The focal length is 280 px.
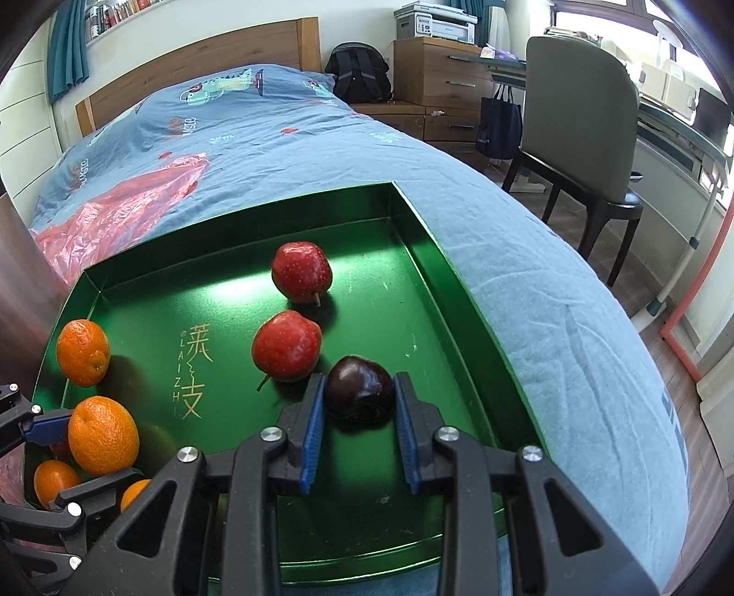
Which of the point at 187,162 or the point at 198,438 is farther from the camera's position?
the point at 187,162

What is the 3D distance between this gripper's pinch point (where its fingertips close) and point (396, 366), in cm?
2.1

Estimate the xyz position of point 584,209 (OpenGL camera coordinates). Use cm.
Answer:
(134.9, 58.5, -120.8)

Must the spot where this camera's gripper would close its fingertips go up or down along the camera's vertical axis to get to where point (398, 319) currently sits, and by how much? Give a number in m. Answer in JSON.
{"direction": "up", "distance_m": 0.030}

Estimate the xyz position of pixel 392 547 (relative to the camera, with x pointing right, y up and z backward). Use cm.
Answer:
(1.4, -9.6, -8.2)

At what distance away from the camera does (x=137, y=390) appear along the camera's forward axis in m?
0.13

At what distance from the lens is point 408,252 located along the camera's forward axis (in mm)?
189

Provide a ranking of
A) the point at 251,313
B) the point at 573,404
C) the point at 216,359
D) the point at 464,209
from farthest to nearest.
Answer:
the point at 464,209 → the point at 251,313 → the point at 216,359 → the point at 573,404

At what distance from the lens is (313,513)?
93 millimetres

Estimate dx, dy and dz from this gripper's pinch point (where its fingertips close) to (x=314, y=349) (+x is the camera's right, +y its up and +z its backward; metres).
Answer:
(-0.021, 0.018, 0.007)

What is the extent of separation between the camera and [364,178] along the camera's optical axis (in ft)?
0.93

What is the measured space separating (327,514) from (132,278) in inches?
9.61

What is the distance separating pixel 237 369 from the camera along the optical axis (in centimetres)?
13.9

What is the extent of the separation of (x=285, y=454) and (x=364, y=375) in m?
0.04

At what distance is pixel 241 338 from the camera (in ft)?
0.50

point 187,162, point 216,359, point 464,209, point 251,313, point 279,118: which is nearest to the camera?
point 216,359

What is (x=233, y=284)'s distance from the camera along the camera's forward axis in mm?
181

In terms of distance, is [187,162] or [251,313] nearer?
[251,313]

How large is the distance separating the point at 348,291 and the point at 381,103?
1.50 metres

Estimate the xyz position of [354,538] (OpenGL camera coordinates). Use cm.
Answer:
(-0.1, -9.3, -8.5)

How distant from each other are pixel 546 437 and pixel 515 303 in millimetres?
81

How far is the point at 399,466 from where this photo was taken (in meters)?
0.11

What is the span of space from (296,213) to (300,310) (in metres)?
0.08

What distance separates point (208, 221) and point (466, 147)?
167.2 cm

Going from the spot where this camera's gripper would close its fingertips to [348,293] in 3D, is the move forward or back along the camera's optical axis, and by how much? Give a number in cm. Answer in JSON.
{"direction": "forward", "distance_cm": 4.0}

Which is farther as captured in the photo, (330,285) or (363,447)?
(330,285)

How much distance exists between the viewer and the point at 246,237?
0.667ft
